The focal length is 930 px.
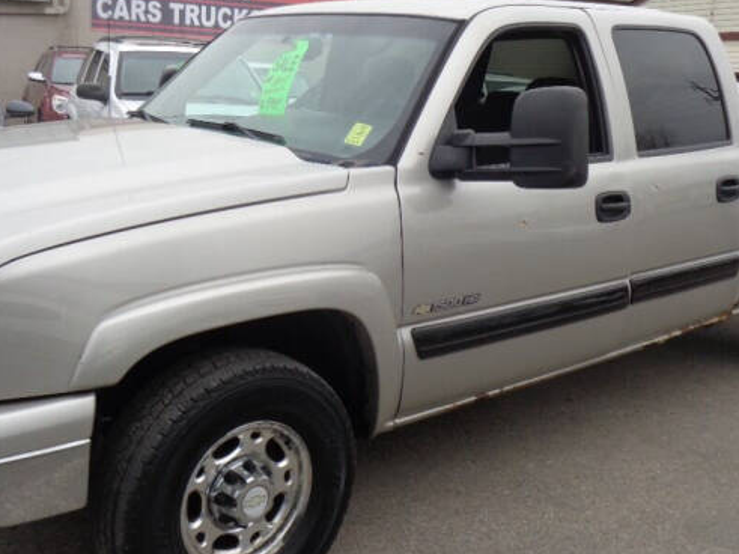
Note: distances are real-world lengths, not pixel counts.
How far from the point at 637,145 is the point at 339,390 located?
5.55 ft

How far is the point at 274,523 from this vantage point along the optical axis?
9.66 ft

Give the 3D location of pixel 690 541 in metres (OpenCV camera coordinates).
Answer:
(1.20, 0.98, 3.54)

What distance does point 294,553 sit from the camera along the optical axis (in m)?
2.98

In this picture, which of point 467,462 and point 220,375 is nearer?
point 220,375

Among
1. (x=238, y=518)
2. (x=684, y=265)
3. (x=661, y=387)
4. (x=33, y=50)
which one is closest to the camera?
(x=238, y=518)

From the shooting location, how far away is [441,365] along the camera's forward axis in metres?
3.29

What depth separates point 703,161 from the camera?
166 inches

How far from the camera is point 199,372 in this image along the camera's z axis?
2.66m

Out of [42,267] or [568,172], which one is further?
[568,172]

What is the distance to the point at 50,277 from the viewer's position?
2.32 meters

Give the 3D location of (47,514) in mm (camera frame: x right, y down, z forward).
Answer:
(-849, 624, 2450)

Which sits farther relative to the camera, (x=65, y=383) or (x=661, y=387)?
(x=661, y=387)

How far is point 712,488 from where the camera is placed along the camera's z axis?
400 cm

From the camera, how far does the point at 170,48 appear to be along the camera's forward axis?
33.0ft

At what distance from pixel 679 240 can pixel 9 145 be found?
2774 millimetres

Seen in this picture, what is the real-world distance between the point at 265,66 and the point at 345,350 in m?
1.32

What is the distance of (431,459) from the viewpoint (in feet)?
13.5

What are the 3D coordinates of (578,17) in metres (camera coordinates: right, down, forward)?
(0.86, -1.07, 3.86)

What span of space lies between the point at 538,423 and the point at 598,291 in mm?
1037

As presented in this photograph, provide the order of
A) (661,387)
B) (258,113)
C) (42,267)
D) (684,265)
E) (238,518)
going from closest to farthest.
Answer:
(42,267)
(238,518)
(258,113)
(684,265)
(661,387)

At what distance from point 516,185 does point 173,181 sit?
3.74 feet

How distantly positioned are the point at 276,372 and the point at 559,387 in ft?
8.91
